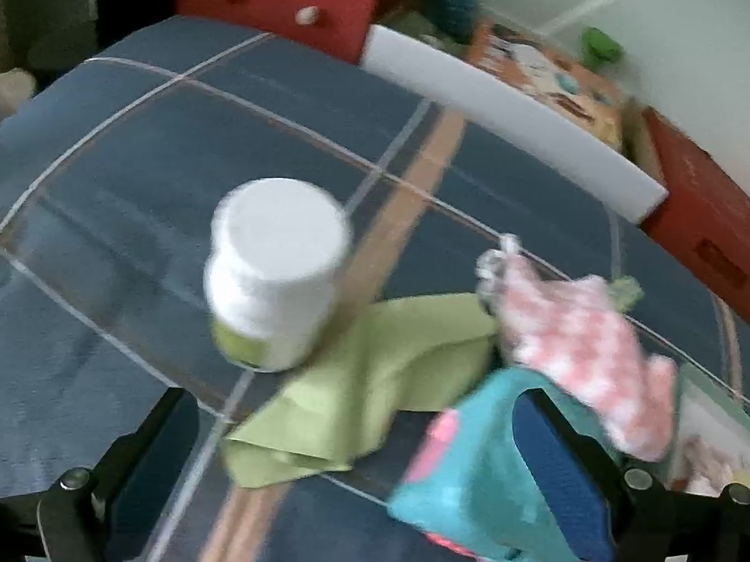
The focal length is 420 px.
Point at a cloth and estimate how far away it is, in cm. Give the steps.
Location: (363, 387)
Edge pixels: (329, 345), (385, 435)
Span in the image = √((385 − 329)² + (435 − 345)²) = 106 px
Actual span ≈ 5.9 cm
Distance from the camera = focal length × actual span / span in the image = 420 × 5.9 / 106 = 23.4 cm
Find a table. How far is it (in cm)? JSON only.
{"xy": [99, 193], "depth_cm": 24.7}
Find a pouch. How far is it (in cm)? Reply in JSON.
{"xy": [479, 497], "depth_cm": 13.4}
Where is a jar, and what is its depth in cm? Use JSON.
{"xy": [279, 274], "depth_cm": 14.6}
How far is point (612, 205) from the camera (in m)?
0.444
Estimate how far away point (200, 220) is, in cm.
26.0
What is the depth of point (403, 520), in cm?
18.4
